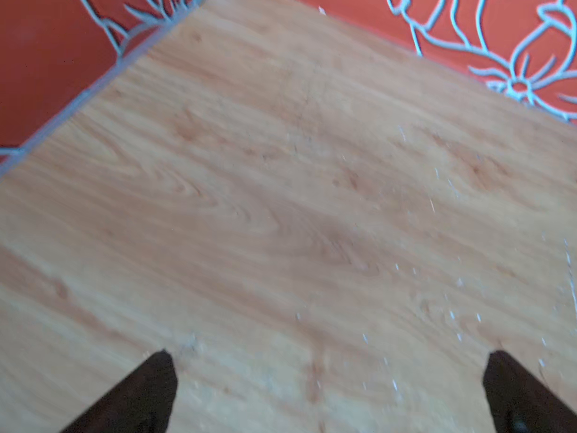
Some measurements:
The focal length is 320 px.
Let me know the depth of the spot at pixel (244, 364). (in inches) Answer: 10.4 in
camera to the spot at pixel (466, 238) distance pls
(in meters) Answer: 0.322 m
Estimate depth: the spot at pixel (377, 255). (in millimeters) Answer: 308 mm
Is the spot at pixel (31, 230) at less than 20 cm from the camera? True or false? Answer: false
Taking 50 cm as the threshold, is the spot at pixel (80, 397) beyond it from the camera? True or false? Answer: false
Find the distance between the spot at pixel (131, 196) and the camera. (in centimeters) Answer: 31.9 cm
